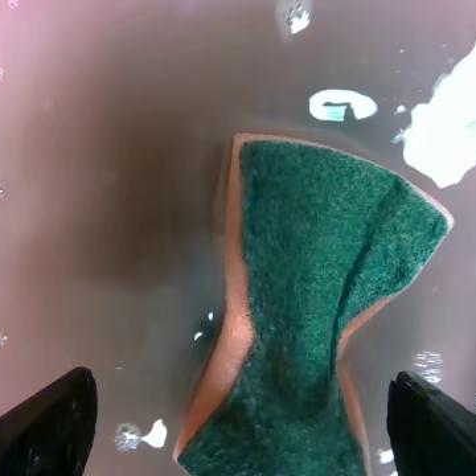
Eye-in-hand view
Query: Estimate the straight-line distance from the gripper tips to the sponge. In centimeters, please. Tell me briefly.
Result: Approximately 4.2 cm.
